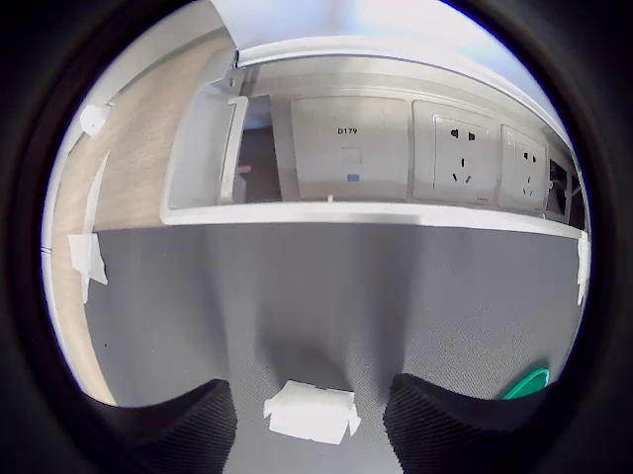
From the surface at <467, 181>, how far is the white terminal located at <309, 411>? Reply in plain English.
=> 0.201 m
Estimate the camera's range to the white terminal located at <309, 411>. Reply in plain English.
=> It's 0.067 m away.
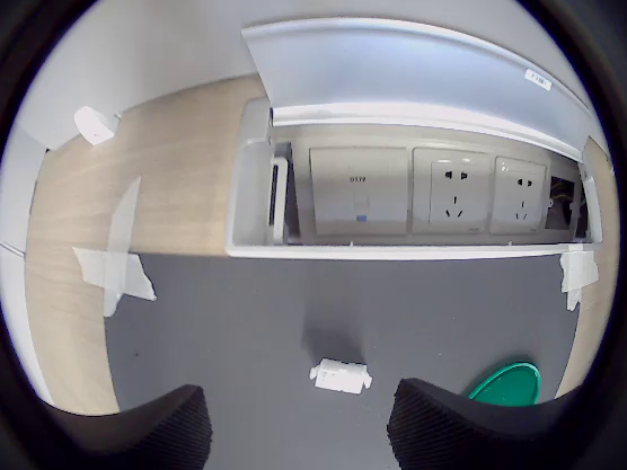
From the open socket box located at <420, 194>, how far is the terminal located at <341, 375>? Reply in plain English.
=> 0.188 m
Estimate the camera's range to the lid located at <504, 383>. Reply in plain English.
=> It's 0.134 m away.
